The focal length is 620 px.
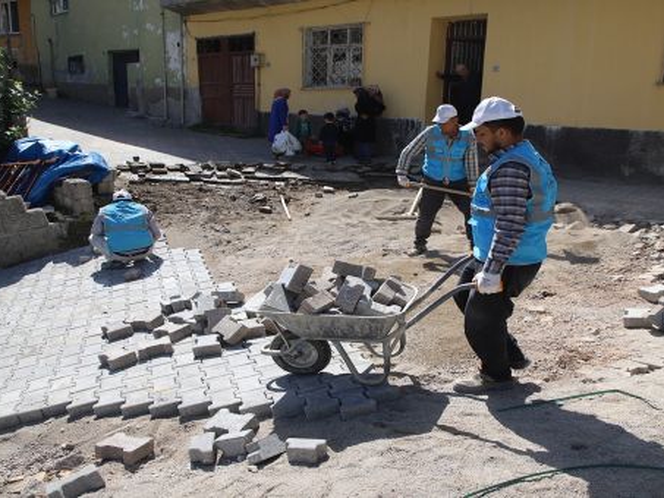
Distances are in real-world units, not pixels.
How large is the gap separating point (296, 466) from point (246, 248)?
16.8 feet

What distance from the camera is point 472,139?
6.51 meters

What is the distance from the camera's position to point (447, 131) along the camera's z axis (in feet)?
21.1

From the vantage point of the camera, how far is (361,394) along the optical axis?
384cm

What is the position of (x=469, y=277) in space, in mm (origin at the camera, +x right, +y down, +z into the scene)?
(896, 186, 3951)

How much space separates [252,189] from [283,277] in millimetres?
6773

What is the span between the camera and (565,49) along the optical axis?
404 inches

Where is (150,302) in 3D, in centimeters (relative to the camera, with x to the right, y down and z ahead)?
(-182, 54, 637)

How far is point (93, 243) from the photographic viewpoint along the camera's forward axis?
737cm

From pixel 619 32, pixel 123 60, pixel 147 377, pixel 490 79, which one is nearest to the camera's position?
pixel 147 377

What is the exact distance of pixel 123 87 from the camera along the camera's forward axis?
73.7 ft

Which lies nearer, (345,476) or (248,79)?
(345,476)

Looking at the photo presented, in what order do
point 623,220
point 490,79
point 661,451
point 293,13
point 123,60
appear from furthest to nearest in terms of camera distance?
point 123,60, point 293,13, point 490,79, point 623,220, point 661,451

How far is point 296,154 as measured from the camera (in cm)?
1395

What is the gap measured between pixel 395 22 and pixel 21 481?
11.5m

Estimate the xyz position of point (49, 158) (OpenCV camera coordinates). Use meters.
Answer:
(-4.01, -1.29, 9.16)

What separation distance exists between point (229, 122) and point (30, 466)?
1519 cm

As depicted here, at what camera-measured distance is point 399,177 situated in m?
6.58

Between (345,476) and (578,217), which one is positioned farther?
(578,217)

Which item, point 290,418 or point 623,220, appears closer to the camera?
point 290,418

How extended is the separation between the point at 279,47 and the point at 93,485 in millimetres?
14063

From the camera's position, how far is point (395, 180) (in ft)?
37.0

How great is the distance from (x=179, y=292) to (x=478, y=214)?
3.94 m
